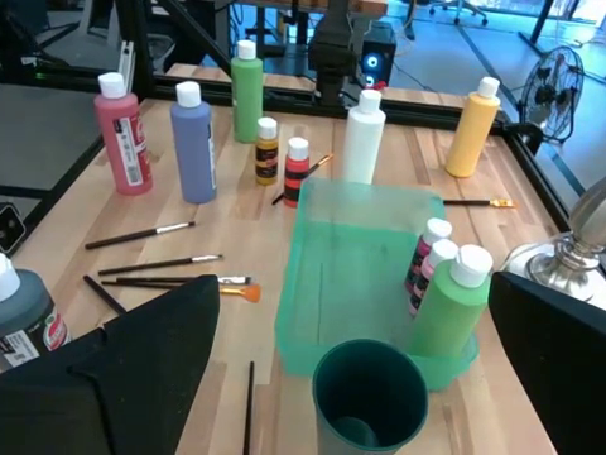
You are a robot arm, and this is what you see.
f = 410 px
**left shift needed to align gripper with the purple bottle at (192, 128)?**
yes

**The pink paint bottle at (438, 226): still ahead of the fingertips after they advance 75 centimetres in the direction they face?**
no

**tcp to the purple bottle at (192, 128) along the approach axis, how far
Give it in cm.**
41.0 centimetres

